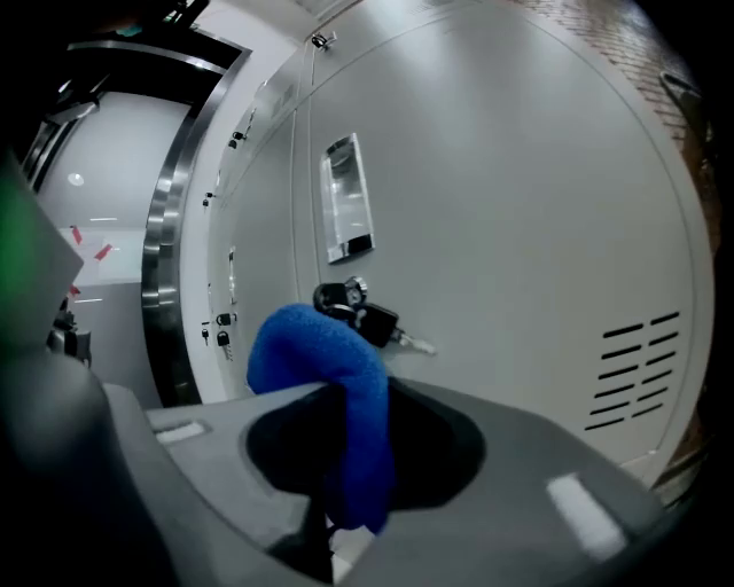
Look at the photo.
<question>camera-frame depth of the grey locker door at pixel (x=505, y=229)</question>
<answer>7.1 cm</answer>
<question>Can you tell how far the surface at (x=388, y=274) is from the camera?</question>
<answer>10.8 cm</answer>
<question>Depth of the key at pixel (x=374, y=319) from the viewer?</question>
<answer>10.4 cm</answer>
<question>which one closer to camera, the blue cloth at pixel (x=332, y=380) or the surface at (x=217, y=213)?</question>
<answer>the blue cloth at pixel (x=332, y=380)</answer>
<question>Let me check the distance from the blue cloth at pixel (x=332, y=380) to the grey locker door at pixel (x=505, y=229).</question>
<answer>12.4 cm</answer>
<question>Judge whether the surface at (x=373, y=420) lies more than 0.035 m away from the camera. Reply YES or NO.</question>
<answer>YES</answer>
